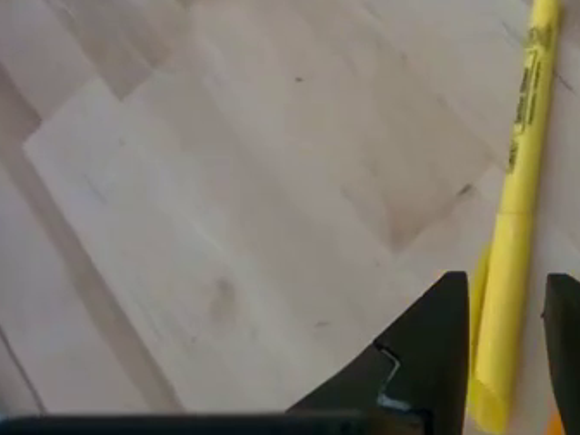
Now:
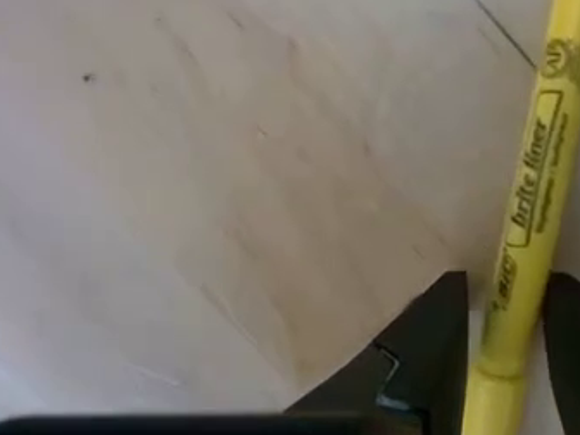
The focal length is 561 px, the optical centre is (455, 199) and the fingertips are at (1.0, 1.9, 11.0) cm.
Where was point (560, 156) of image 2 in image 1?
[538, 84]
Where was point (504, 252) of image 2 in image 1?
[512, 141]
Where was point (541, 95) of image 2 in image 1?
[526, 56]
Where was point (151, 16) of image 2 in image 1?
[332, 46]
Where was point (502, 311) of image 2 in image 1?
[510, 175]
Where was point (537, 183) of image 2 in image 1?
[526, 99]
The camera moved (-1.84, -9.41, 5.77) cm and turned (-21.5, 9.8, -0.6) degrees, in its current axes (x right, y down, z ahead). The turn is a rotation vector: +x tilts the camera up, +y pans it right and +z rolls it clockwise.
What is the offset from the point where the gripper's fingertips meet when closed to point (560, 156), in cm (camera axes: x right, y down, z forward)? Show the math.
Match in image 1: (538, 84)
Lens distortion: small
With the camera's turn undone = (538, 84) rotated by (21.5, -9.8, 0.6) degrees = (449, -163)
Disparity in y = -163 - 156 = -319 px
Pixels from centre = -163 - 199 = -362 px
Depth = (focal length · move down - pixels from centre · move ahead) / disparity = (561 · (-9.41) - (-362) · 5.77) / (-319) = (-5279.01 - (-2088.74)) / (-319) = -3190.27 / (-319) = 10.0 cm
Right of the camera = (x - centre x) · depth / focal length = (560 - 455) · 10.0 / 561 = 1.9 cm
Down from the camera = (y - centre y) · depth / focal length = (156 - 199) · 10.0 / 561 = -0.8 cm
Offset = (right, down, depth) - fingertips = (1.9, -0.8, 10.0) - (1.0, 1.9, 11.0) = (0.9, -2.7, -1.0) cm
Would the fingertips close on that exact spot? no
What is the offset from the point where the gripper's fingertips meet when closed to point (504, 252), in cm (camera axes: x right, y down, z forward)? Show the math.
Match in image 1: (512, 141)
Lens distortion: small
With the camera's turn undone = (512, 141) rotated by (21.5, -9.8, 0.6) degrees = (418, -92)
Disparity in y = -92 - 252 = -344 px
Pixels from centre = -92 - 199 = -291 px
Depth = (focal length · move down - pixels from centre · move ahead) / disparity = (561 · (-9.41) - (-291) · 5.77) / (-344) = (-5279.01 - (-1679.07)) / (-344) = -3599.94 / (-344) = 10.5 cm
Right of the camera = (x - centre x) · depth / focal length = (504 - 455) · 10.5 / 561 = 0.9 cm
Down from the camera = (y - centre y) · depth / focal length = (252 - 199) · 10.5 / 561 = 1.0 cm
Offset = (right, down, depth) - fingertips = (0.9, 1.0, 10.5) - (1.0, 1.9, 11.0) = (-0.1, -0.9, -0.5) cm
Would the fingertips close on that exact spot? maybe
